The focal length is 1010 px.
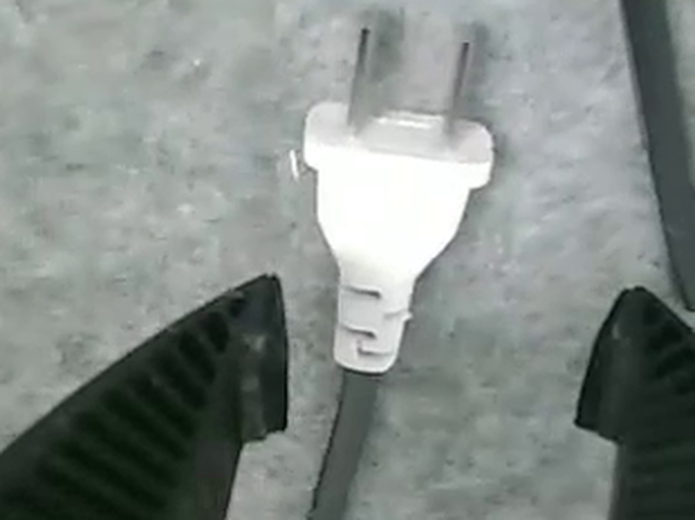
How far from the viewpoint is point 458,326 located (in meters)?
0.156

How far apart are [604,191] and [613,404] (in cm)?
3.9

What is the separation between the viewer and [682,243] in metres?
0.144

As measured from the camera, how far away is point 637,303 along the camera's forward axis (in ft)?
0.408

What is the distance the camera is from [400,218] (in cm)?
13.9

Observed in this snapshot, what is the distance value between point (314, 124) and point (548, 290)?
44mm

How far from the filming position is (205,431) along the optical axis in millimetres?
106

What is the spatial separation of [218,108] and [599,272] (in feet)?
0.200

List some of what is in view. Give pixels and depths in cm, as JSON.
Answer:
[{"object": "white two-prong plug", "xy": [395, 153], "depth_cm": 13.4}]

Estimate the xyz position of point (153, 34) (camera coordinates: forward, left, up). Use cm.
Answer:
(13.1, 2.6, 3.0)

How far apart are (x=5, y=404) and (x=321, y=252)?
0.189 feet

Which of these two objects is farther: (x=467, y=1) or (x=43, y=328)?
(x=43, y=328)

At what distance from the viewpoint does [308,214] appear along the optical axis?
146 mm

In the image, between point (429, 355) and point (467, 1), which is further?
point (429, 355)

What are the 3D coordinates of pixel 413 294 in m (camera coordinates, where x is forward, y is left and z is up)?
(0.153, -0.010, -0.005)

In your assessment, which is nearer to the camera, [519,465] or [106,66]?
[106,66]

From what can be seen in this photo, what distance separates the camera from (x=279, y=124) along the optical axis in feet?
0.453

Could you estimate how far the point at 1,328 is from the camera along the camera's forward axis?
0.514ft
